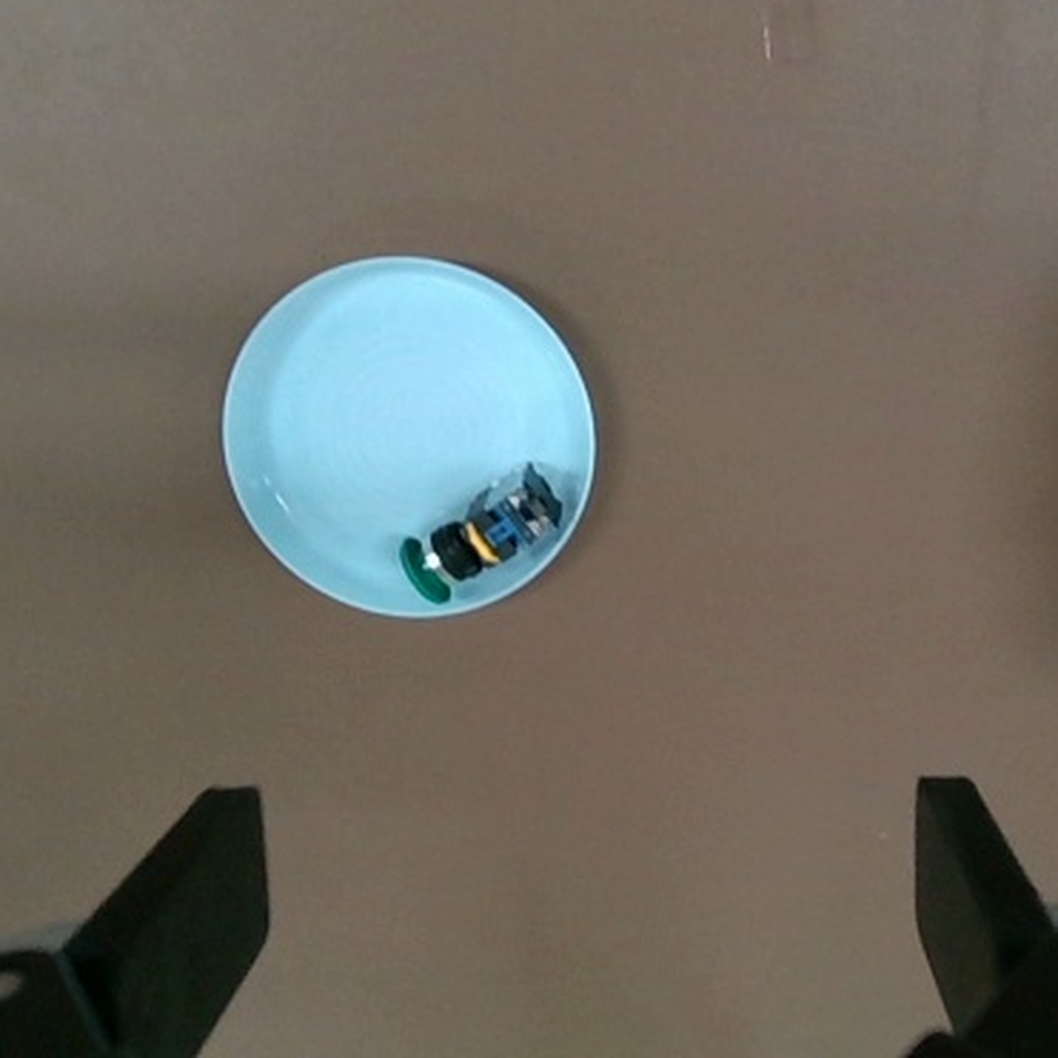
breadth of the white plate @ <394, 386>	18.6 cm.
